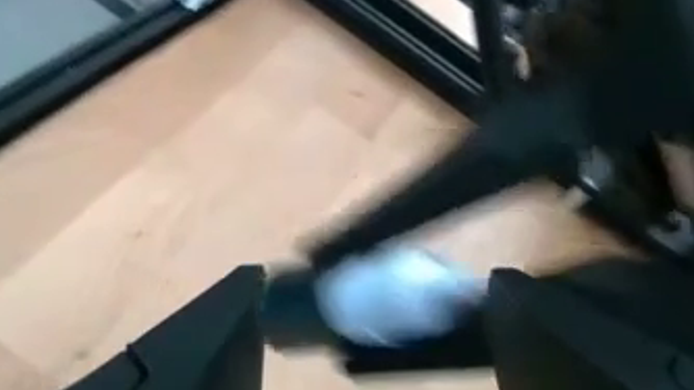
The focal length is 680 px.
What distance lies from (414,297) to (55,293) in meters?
0.214

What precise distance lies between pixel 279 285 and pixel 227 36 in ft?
1.180

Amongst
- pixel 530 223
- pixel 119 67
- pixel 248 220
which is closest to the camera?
pixel 248 220

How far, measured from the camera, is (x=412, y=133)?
1.620 ft

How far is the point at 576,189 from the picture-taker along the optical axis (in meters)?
0.534

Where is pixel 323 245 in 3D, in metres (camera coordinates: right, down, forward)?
(-0.005, 0.010, 0.129)

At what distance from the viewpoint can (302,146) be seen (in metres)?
0.425

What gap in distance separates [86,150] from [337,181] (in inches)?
5.94

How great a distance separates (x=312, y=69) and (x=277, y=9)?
2.62 inches

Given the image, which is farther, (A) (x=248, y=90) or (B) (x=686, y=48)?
(A) (x=248, y=90)

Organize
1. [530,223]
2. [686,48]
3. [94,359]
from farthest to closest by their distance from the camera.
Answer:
[530,223] > [94,359] > [686,48]

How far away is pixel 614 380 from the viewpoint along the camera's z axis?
0.231ft

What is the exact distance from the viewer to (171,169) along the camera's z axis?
360 millimetres

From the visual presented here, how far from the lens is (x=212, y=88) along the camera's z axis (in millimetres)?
419

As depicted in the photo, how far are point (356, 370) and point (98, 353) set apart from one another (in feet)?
0.602

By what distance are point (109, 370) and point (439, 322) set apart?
6.8cm

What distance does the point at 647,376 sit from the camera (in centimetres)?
7.0

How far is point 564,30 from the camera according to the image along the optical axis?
13.7 cm

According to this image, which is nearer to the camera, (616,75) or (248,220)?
(616,75)

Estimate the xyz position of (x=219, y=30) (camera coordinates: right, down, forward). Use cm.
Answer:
(-8.9, -11.5, 46.3)

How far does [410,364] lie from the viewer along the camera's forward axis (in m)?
0.126

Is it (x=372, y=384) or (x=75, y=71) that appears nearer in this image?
(x=372, y=384)

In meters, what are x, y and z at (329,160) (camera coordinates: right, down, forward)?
(-0.012, -0.022, 0.429)
